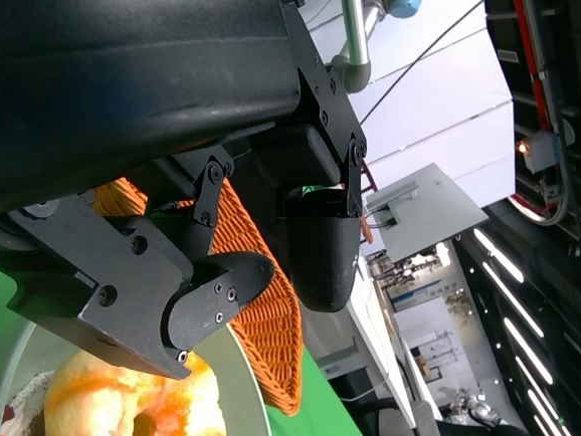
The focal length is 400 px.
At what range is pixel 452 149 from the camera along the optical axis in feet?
6.818

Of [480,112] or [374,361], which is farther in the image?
[480,112]

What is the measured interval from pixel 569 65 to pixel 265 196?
373.1 centimetres

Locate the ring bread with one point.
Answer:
[133, 418]

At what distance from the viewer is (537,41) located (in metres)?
3.354

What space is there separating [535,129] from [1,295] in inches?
191.68

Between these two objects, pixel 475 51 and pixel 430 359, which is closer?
pixel 475 51

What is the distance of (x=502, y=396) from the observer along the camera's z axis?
5245 millimetres

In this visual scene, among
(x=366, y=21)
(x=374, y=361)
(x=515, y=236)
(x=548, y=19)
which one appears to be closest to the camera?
(x=374, y=361)

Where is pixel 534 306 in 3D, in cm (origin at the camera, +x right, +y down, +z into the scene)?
(324.4, 118.6, 505.3)

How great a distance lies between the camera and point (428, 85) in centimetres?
190.1

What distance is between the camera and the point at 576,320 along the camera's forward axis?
15.216 ft

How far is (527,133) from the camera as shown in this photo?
4.028 m

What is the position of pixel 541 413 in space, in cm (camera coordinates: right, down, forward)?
(335.5, 261.9, 505.6)

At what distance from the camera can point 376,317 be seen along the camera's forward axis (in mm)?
1482

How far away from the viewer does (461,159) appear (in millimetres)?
2114

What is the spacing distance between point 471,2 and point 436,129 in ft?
1.941

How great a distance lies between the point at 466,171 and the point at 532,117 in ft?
8.834
